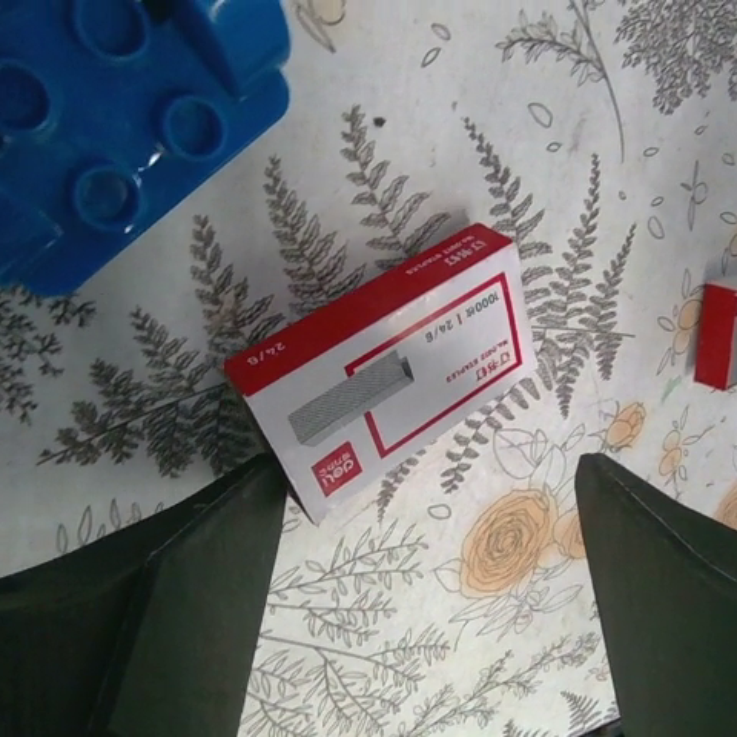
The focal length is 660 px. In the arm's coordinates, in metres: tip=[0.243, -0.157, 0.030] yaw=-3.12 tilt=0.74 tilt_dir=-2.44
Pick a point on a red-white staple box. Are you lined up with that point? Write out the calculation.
Red-white staple box: pixel (373, 375)
Spot straight below the gripper: (415, 445)
Gap right in the picture ≈ -0.011 m
Gap up in the picture ≈ 0.021 m
Picture right, in the arm's axes = (cos(yaw), sin(yaw)) = (cos(-3.12), sin(-3.12)) = (-1.000, -0.022)
Picture up, in the arm's axes = (-sin(yaw), cos(yaw)) = (0.022, -1.000)
Move = gap right × picture right + gap up × picture up = -0.011 × (-1.000, -0.022) + 0.021 × (0.022, -1.000) = (0.011, -0.021) m
Target = tip + move = (0.243, -0.157) + (0.011, -0.021) = (0.254, -0.178) m
Distance to move = √(0.011² + (-0.021)²) = 0.024 m
Lined up (within 0.02 m)? 0.024 ≥ 0.02, so no
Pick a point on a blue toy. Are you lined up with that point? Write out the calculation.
Blue toy: pixel (25, 122)
Spot straight below the gripper: (415, 445)
Gap right in the picture ≈ -0.064 m
Gap up in the picture ≈ 0.074 m
Picture right, in the arm's axes = (cos(yaw), sin(yaw)) = (cos(-3.12), sin(-3.12)) = (-1.000, -0.022)
Picture up, in the arm's axes = (-sin(yaw), cos(yaw)) = (0.022, -1.000)
Move = gap right × picture right + gap up × picture up = -0.064 × (-1.000, -0.022) + 0.074 × (0.022, -1.000) = (0.066, -0.073) m
Target = tip + move = (0.243, -0.157) + (0.066, -0.073) = (0.309, -0.230) m
Distance to move = √(0.066² + (-0.073)²) = 0.098 m
Lined up (within 0.02 m)? 0.098 ≥ 0.02, so no
